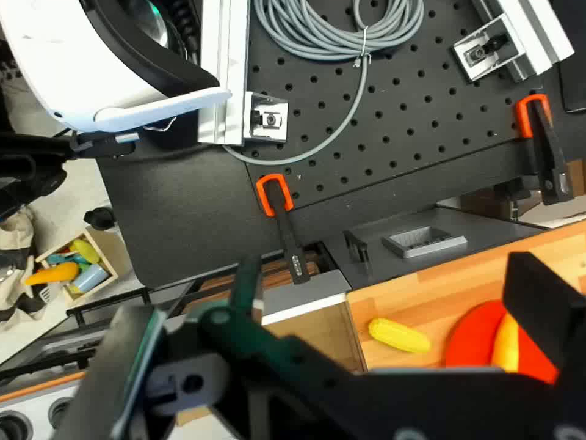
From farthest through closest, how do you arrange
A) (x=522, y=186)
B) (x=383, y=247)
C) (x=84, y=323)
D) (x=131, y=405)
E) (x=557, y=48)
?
(x=84, y=323) > (x=383, y=247) > (x=522, y=186) > (x=557, y=48) > (x=131, y=405)

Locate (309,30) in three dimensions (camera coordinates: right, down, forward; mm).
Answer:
(16, -182, 432)

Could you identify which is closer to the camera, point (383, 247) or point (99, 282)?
point (383, 247)

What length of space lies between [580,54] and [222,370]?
48.8 cm

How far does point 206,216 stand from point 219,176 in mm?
43

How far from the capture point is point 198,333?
0.363 ft

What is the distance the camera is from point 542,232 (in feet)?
2.163

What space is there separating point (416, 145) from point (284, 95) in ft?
0.461

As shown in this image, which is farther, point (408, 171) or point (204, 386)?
point (408, 171)

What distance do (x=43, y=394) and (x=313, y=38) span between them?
597mm

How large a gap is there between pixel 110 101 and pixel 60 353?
614 mm

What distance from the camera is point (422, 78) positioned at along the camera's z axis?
0.442 metres

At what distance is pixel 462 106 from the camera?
0.444m

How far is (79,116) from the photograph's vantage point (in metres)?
0.336

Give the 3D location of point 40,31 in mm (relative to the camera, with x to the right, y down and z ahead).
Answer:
(-173, -129, 315)

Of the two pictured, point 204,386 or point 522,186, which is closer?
point 204,386

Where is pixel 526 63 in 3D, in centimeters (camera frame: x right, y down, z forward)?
(22.5, -15.1, 42.5)

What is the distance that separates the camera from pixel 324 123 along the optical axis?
0.443 meters

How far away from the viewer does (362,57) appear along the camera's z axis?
1.449 feet

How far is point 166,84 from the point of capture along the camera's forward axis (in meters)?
0.349

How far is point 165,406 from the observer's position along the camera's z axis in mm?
111

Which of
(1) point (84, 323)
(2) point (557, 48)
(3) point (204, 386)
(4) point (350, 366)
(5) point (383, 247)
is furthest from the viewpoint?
(1) point (84, 323)

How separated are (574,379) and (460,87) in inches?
16.23
